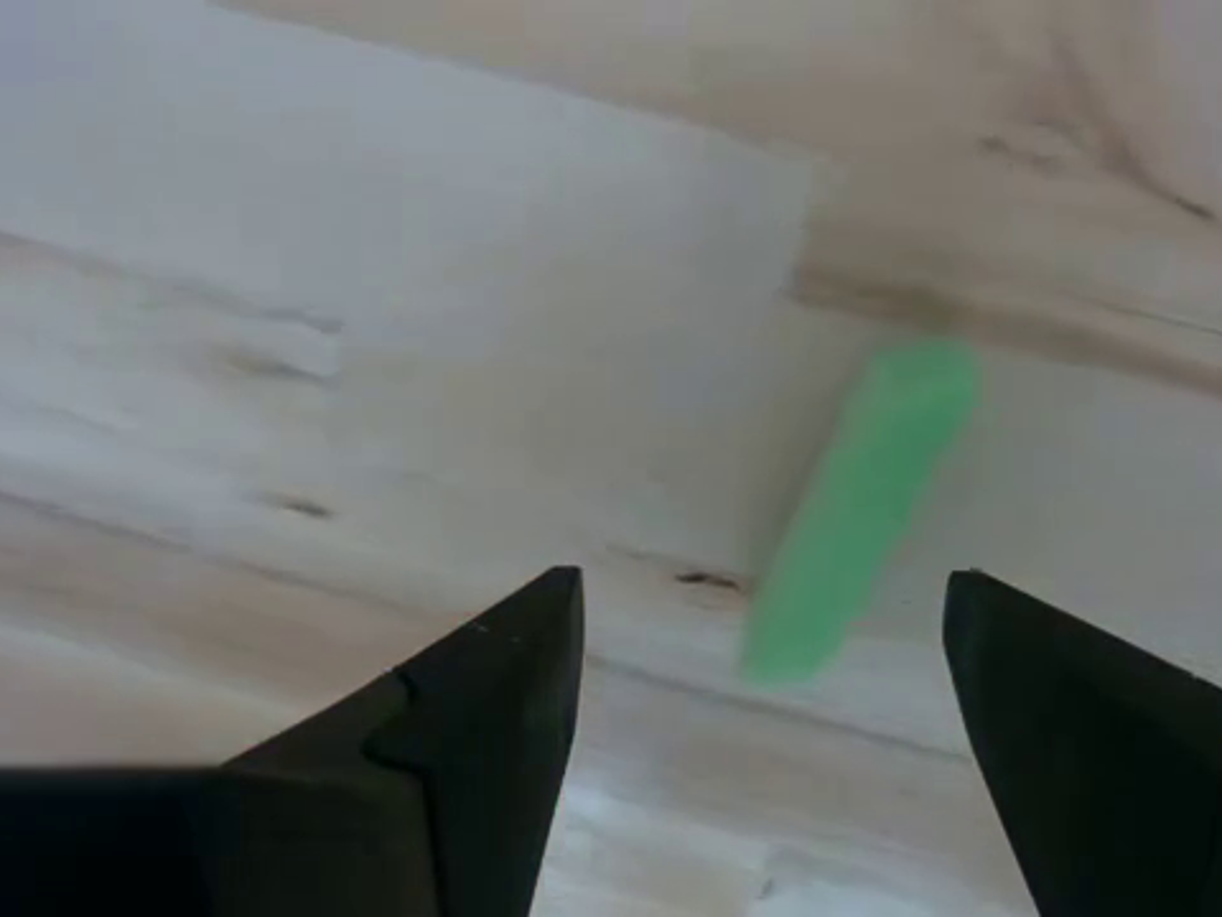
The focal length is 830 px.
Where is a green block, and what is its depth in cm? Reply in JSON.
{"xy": [864, 505], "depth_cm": 13.7}
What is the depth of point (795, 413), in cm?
13.3
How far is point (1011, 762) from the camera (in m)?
0.088
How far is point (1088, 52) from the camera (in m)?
0.107
